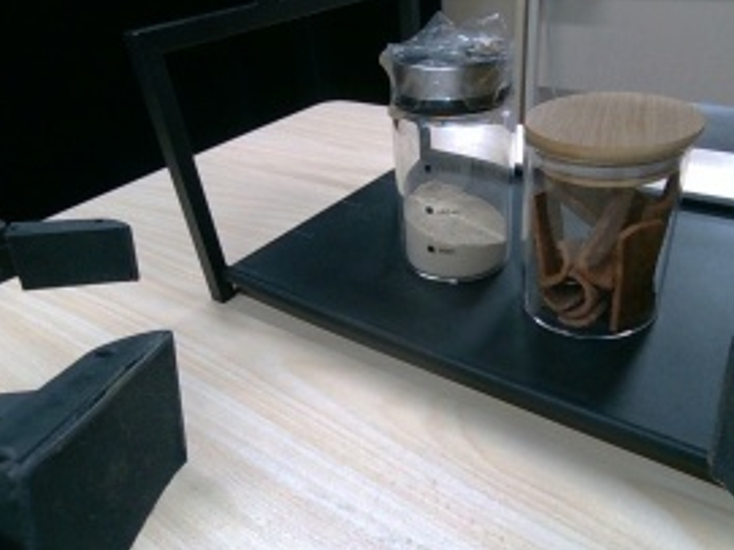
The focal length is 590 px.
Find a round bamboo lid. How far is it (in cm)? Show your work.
Location: (586, 128)
Edges: (526, 128), (702, 128)
Size in the image = 702 - 526 = 176 px
Actual size: about 6.3 cm
Distance from the camera = focal length * actual size / size in the image = 590 * 6.3 / 176 = 21.1 cm
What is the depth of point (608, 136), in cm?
21.7
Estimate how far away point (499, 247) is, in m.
0.301
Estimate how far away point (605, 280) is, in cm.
24.3
